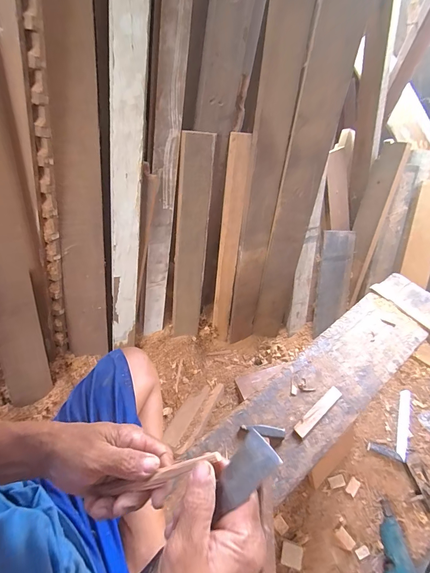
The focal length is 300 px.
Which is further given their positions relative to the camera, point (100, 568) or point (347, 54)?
point (347, 54)

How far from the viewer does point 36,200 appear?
70.4cm

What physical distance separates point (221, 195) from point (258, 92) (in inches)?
12.11

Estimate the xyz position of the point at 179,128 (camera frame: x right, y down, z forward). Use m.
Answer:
(-0.099, -0.437, 0.821)

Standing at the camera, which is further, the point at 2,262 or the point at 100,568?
the point at 2,262

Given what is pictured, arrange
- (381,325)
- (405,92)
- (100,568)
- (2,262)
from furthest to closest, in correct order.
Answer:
(405,92) → (381,325) → (2,262) → (100,568)

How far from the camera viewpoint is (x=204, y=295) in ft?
4.171

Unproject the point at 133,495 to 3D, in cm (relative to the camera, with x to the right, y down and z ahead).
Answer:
(-7.7, 19.8, 28.2)

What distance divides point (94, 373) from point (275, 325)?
867 mm

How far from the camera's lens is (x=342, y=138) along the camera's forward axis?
1188 millimetres

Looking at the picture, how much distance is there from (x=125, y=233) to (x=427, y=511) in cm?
138.5

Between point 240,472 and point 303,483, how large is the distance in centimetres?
106.4

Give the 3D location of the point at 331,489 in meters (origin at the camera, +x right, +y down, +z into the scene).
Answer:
(0.424, 0.742, 1.084)

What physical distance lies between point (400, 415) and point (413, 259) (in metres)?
0.653

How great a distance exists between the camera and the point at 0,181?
652 millimetres

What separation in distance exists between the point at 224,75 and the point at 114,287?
67.3 cm

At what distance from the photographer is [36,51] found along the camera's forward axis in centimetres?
55.6

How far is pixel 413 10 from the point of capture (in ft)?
4.070

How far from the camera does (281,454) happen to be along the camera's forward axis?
604 millimetres

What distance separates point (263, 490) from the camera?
1.793 ft

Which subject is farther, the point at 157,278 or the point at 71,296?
the point at 157,278

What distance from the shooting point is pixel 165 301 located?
1.097m

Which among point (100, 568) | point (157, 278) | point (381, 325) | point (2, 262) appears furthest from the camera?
point (157, 278)
